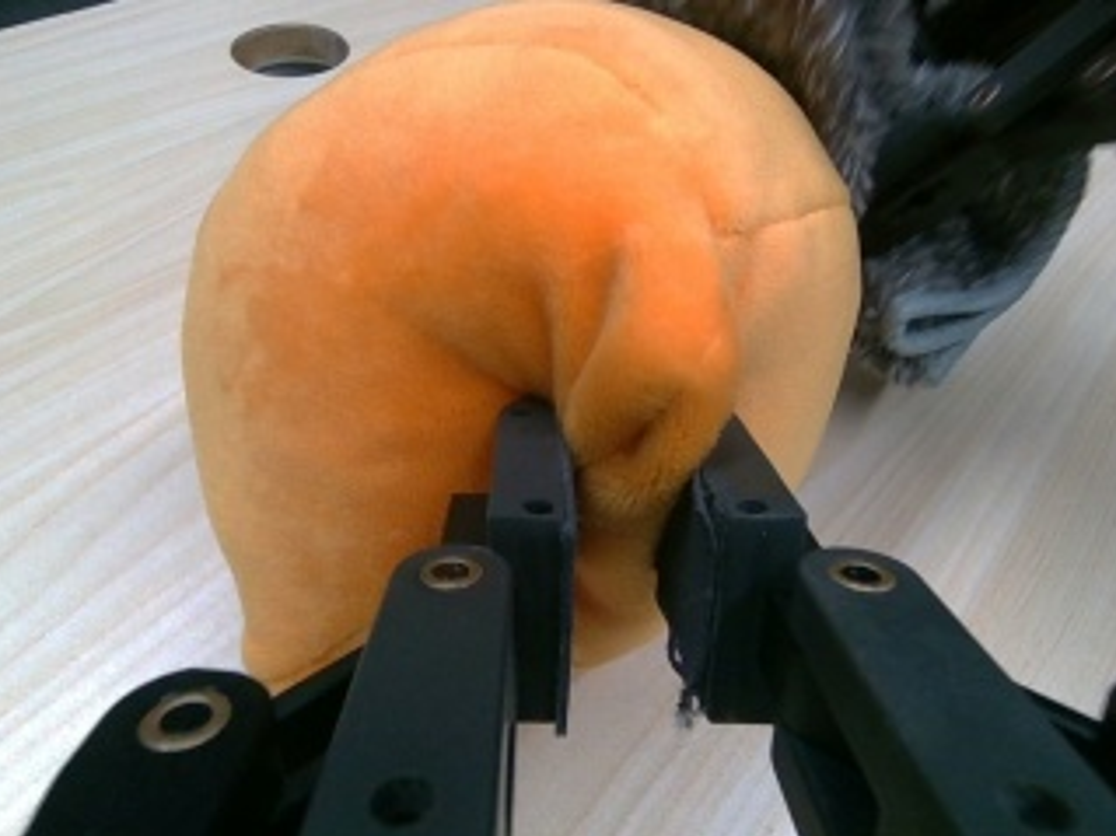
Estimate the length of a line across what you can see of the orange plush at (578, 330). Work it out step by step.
True size ~ 10.6 cm
Edges: (188, 361), (854, 309)
Apparent size = sqrt((854 - 188)**2 + (361 - 309)**2) = 668 px
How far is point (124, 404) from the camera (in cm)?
20.2
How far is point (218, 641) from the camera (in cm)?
16.4
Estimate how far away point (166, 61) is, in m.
0.32
